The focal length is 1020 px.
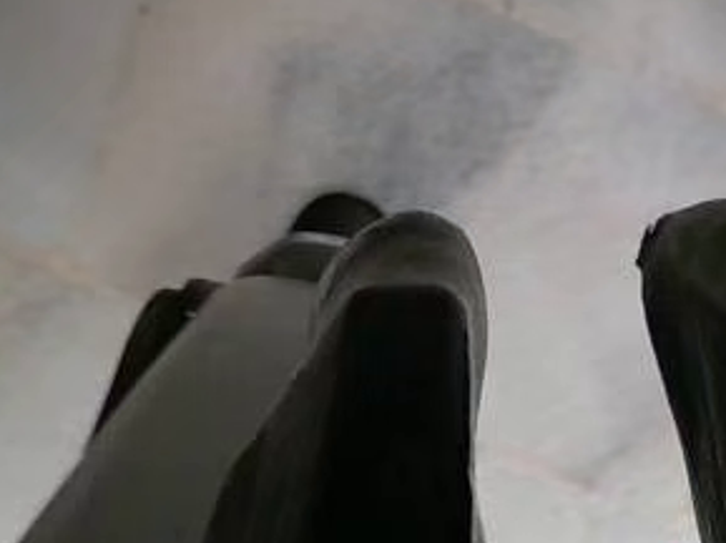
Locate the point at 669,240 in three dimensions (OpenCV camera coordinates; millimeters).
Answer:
(29, -3, 94)

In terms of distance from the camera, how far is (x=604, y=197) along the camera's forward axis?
0.622 m

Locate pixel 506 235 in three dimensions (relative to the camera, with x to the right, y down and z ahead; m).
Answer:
(0.089, -0.023, 0.629)

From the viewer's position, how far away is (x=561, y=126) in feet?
2.023

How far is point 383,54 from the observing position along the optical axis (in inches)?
24.24

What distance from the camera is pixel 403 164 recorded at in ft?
2.052

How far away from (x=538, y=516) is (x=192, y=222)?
289 mm

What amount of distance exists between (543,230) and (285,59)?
0.633ft

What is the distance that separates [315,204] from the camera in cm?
62.7

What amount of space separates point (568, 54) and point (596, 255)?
127 mm

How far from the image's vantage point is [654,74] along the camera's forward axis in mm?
609

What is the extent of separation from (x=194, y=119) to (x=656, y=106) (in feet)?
0.944

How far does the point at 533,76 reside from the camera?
2.011ft

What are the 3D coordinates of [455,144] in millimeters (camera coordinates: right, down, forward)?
(58, -79, 622)

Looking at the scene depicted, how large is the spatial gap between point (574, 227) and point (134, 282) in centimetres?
27.7

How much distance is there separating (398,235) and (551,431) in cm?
57.4

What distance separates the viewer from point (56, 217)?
64.4 cm

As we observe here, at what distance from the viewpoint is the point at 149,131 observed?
631 mm
